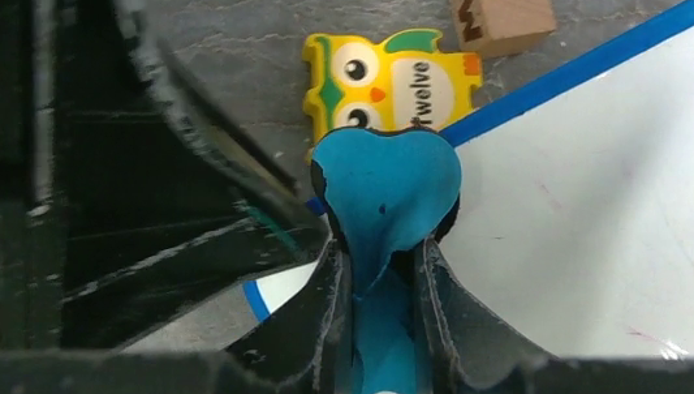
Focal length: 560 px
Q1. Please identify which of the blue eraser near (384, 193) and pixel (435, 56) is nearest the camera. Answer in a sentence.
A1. The blue eraser near (384, 193) is the nearer one.

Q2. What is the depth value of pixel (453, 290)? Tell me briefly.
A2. 10.7 centimetres, roughly.

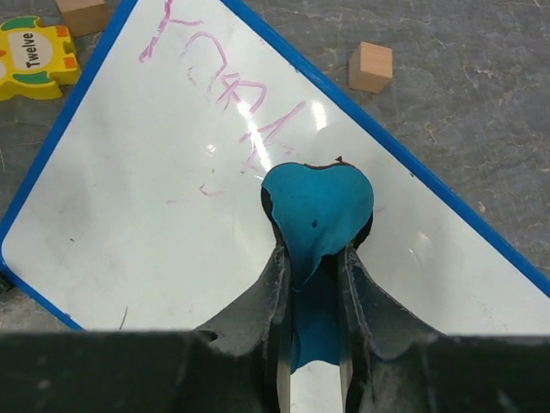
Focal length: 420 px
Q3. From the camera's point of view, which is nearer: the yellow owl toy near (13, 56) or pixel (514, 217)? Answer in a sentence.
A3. I'd say the yellow owl toy near (13, 56).

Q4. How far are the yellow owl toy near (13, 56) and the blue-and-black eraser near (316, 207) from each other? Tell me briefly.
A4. Somewhere around 27.2 centimetres.

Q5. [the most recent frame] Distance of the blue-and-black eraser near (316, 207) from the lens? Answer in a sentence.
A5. It's roughly 13.3 centimetres from the lens.

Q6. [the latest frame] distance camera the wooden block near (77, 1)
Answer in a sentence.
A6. That's 31.0 centimetres.

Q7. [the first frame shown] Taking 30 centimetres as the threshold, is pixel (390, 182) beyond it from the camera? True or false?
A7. false

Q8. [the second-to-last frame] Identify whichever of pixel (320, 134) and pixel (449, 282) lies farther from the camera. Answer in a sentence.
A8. Pixel (320, 134) is further away.

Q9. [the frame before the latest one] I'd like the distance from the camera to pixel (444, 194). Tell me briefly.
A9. Estimated at 13.2 centimetres.

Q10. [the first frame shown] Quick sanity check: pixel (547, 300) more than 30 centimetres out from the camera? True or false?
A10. false

